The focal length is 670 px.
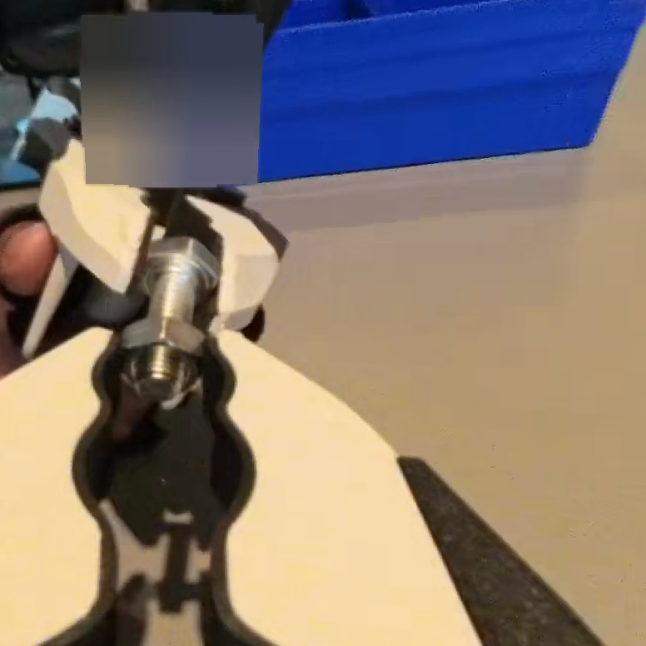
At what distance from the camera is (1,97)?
3.23m

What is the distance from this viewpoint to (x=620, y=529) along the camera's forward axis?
0.26 metres

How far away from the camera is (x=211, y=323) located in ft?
0.49

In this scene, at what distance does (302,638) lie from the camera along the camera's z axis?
6.6 cm
